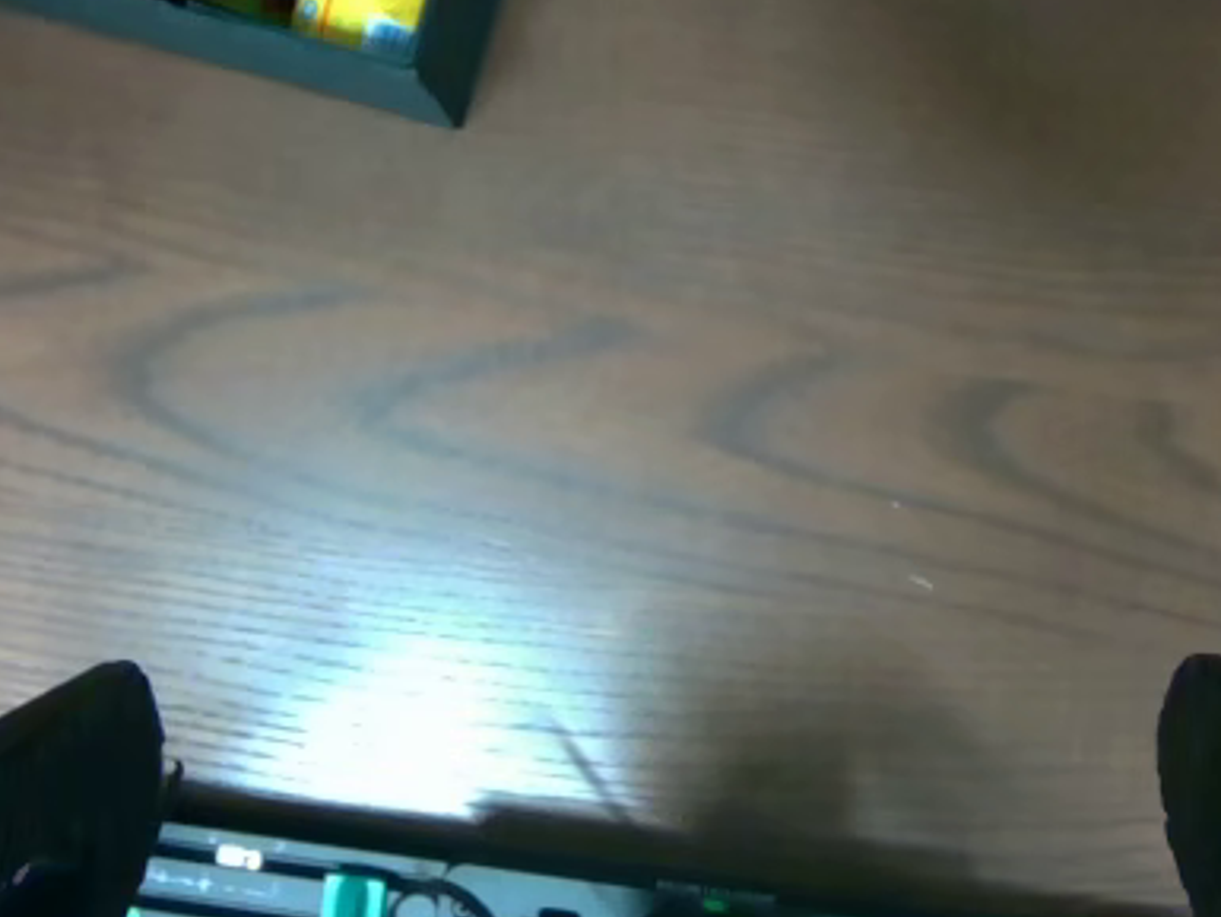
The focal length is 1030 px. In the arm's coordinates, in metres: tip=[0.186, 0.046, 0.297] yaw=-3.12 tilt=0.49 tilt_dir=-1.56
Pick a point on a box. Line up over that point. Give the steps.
Box: pixel (417, 87)
Where the gripper would land: (645, 500)
Offset right in the image ≈ -0.079 m
Offset up in the image ≈ 0.146 m
Image right, in the arm's axes = (cos(yaw), sin(yaw)) = (cos(-3.12), sin(-3.12)) = (-1.000, -0.022)
Image up, in the arm's axes = (-sin(yaw), cos(yaw)) = (0.022, -1.000)
Move = offset right · image right + offset up · image up = -0.079 · (-1.000, -0.022) + 0.146 · (0.022, -1.000) = (0.082, -0.144) m
Goal = tip + move = (0.186, 0.046) + (0.082, -0.144) = (0.268, -0.098) m
Length of the move = √(0.082² + (-0.144)²) = 0.166 m
Lined up already (within 0.02 m)? 0.166 ≥ 0.02, so no
